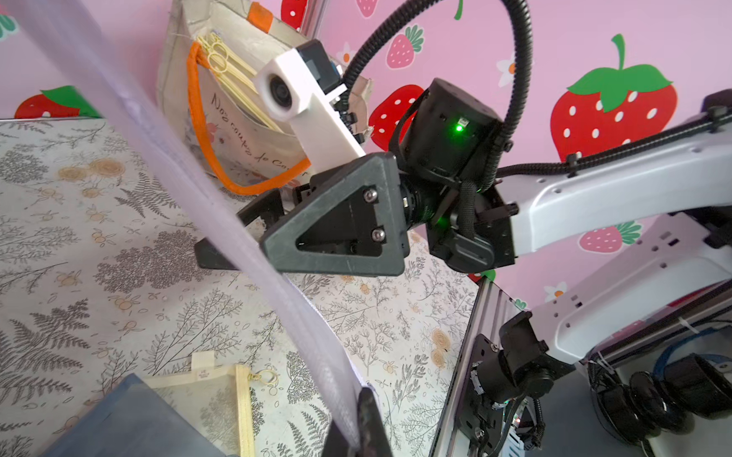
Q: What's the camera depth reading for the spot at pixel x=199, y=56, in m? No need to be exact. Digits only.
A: 0.34
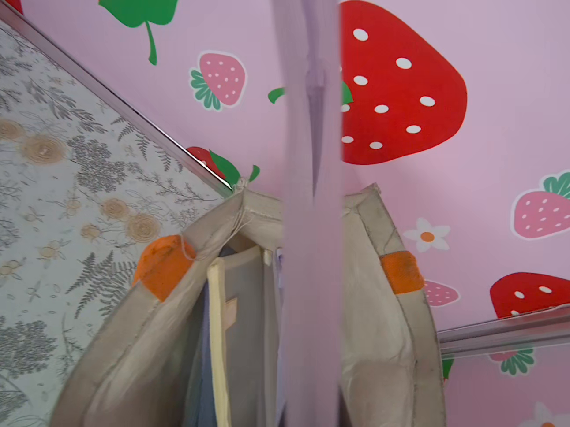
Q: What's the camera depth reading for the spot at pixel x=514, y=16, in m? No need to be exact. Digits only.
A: 0.23
